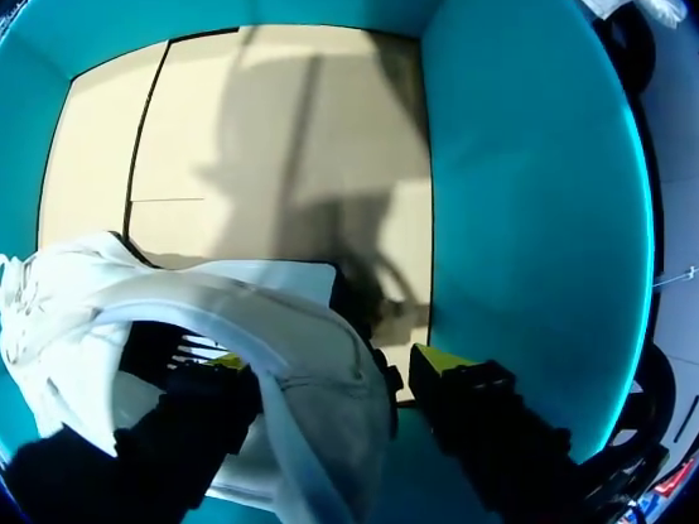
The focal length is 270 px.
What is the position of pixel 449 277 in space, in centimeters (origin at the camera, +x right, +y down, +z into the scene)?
(5.8, 0.9, 14.7)

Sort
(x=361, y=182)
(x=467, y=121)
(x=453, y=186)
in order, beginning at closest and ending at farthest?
(x=467, y=121) < (x=453, y=186) < (x=361, y=182)

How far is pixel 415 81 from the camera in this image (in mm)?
163

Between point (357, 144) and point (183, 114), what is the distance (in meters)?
0.13

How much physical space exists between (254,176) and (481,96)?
0.14 meters

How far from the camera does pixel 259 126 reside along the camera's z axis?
0.15 meters

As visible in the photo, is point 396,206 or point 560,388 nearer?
point 560,388

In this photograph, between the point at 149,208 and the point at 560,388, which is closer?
the point at 560,388

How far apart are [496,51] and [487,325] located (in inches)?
5.13

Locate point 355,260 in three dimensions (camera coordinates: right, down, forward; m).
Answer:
(0.003, -0.001, 0.163)

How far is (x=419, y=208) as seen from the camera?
6.60 inches

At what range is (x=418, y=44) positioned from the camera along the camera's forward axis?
0.528 ft

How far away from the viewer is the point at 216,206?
0.15 m

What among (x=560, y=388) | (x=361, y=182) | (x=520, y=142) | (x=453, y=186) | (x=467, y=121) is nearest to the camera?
(x=560, y=388)

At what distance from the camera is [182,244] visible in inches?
5.76

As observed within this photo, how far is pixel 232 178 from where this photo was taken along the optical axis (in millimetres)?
149

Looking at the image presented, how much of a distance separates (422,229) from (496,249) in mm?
68

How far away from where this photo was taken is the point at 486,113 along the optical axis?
101 millimetres

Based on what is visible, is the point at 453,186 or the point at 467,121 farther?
the point at 453,186

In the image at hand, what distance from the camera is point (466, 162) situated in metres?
0.12

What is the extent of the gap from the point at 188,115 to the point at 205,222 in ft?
0.26

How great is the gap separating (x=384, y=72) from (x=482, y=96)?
0.09 m

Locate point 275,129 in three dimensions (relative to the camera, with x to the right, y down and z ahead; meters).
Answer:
(-0.048, -0.084, 0.151)
